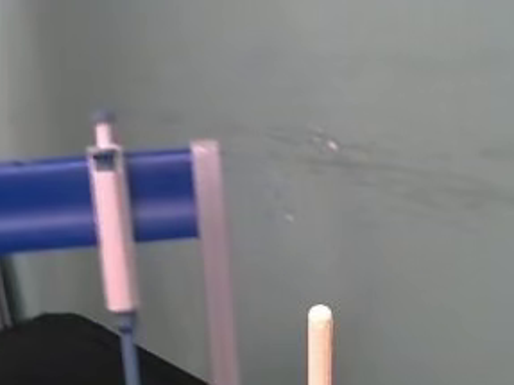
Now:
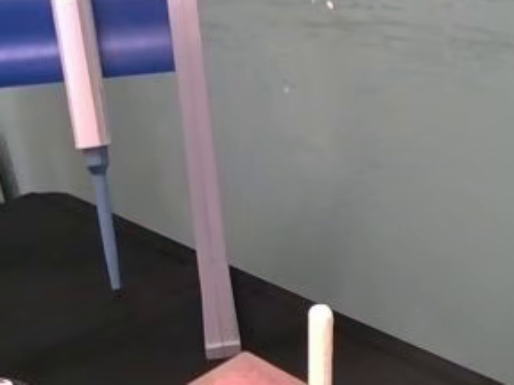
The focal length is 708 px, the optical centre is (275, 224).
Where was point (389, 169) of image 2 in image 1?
[388, 298]
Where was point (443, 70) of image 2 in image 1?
[440, 213]
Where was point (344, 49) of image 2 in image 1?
[347, 186]
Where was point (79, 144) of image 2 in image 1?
[111, 306]
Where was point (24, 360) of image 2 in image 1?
out of view
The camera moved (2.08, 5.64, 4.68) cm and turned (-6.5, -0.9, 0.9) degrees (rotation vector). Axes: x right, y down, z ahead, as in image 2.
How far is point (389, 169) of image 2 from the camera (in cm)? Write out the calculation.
Same point in image 1: (388, 298)
Lens distortion: small
Without the rotation = (388, 298) rotated by (6.5, 0.9, -0.9) degrees = (399, 216)
Parallax in y = 216 - 169 = 47 px
Pixels from centre = 216 - 224 = -8 px
Depth = (focal length × move down - pixels from centre × move ahead) / parallax = (708 × 5.64 - (-8) × 4.68) / 47 = (3993.12 - (-37.44)) / 47 = 4030.56 / 47 = 85.8 cm
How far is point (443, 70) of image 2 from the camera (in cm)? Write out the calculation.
Same point in image 1: (440, 213)
Lens distortion: small
Without the rotation = (440, 213) rotated by (6.5, 0.9, -0.9) degrees = (452, 129)
Parallax in y = 129 - 70 = 59 px
Pixels from centre = 129 - 224 = -95 px
Depth = (focal length × move down - pixels from centre × move ahead) / parallax = (708 × 5.64 - (-95) × 4.68) / 59 = (3993.12 - (-444.6)) / 59 = 4437.72 / 59 = 75.2 cm
